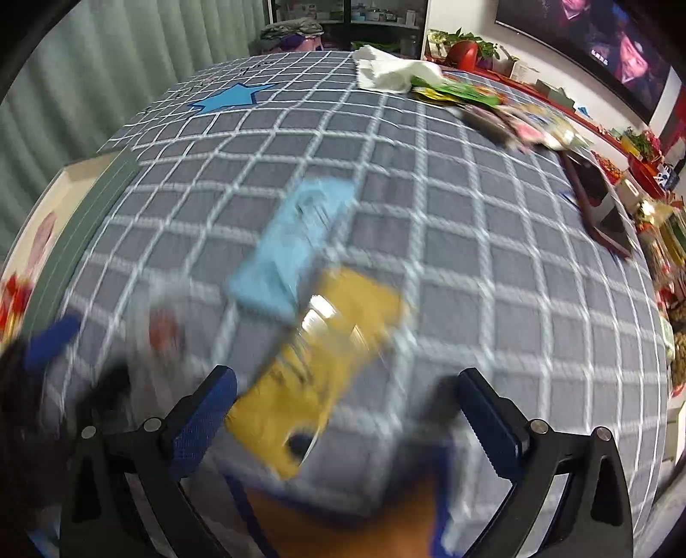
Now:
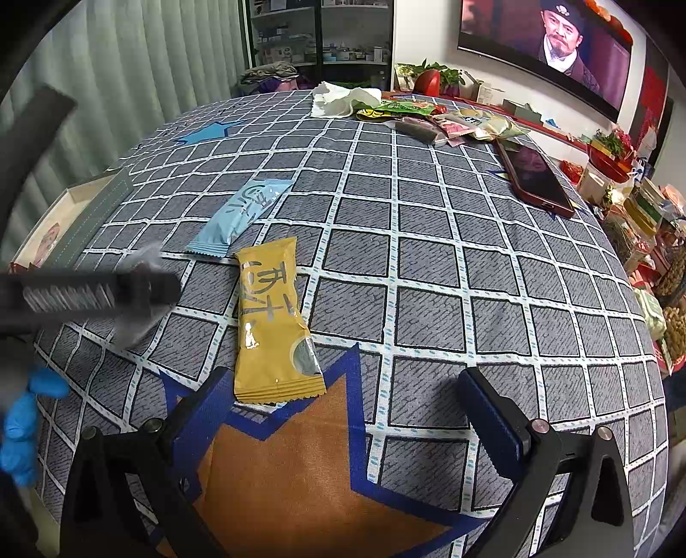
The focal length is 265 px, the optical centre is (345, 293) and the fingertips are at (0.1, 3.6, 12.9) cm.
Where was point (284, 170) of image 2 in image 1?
[341, 164]
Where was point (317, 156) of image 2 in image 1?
[381, 148]
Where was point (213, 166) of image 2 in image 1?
[242, 146]
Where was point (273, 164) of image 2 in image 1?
[325, 153]
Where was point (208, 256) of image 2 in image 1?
[263, 310]
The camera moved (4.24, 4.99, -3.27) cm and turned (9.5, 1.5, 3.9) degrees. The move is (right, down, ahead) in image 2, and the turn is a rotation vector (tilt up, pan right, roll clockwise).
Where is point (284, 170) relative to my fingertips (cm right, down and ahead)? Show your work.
In image 1: (341, 164)
Lens distortion: too large to triangulate
Depth by eye ≈ 21.5 cm
Right of the camera ≈ -5.5 cm
Down from the camera ≈ -11.0 cm
Offset = (right, down, depth) - fingertips = (-5.5, -11.0, 21.5) - (0.1, 3.6, 12.9) = (-5.6, -14.6, 8.6) cm
Would the fingertips close on that exact spot? no
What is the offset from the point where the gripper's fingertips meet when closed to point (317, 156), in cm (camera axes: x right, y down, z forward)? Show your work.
In image 1: (381, 148)
Lens distortion: too large to triangulate
Depth by eye ≈ 22.7 cm
Right of the camera ≈ -2.7 cm
Down from the camera ≈ -13.0 cm
Offset = (right, down, depth) - fingertips = (-2.7, -13.0, 22.7) - (0.1, 3.6, 12.9) = (-2.8, -16.6, 9.8) cm
Would the fingertips close on that exact spot? no
